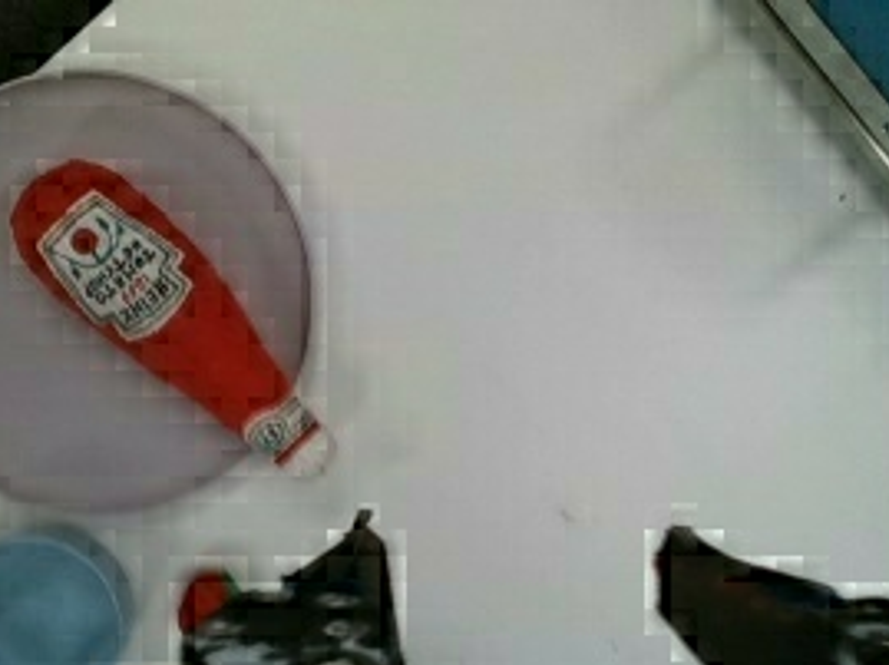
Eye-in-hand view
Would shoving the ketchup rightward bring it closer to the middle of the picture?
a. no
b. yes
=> b
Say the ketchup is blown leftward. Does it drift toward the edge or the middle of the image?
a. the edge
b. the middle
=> a
